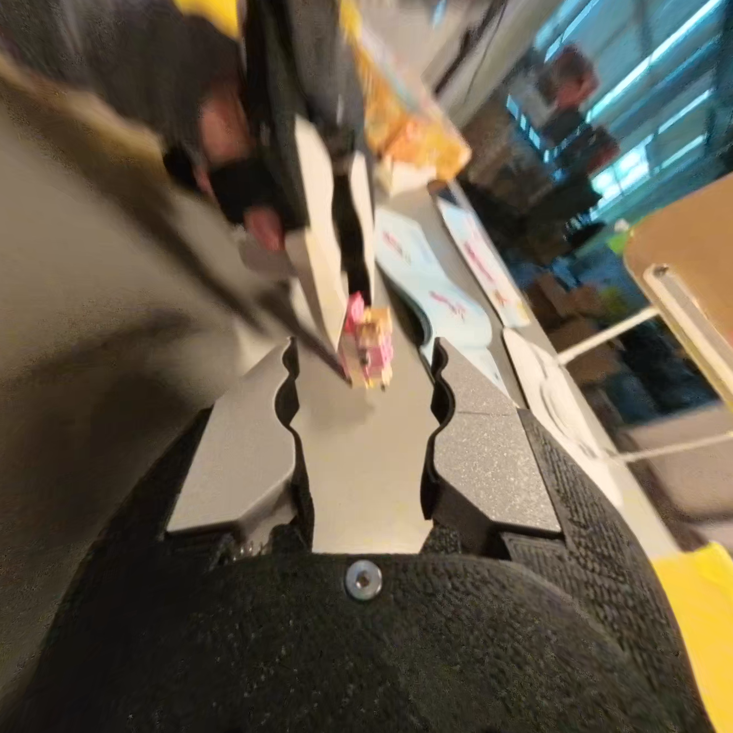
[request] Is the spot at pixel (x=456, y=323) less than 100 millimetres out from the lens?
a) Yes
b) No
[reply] b) No
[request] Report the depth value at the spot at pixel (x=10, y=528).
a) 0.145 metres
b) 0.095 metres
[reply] b) 0.095 metres
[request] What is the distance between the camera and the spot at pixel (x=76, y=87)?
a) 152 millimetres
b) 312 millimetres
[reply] a) 152 millimetres
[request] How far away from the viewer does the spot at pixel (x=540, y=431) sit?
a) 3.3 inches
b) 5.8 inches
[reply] a) 3.3 inches
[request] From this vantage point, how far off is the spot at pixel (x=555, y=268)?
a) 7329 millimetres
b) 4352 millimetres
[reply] b) 4352 millimetres
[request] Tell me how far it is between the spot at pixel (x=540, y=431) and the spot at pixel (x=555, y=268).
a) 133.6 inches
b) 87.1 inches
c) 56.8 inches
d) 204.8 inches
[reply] d) 204.8 inches
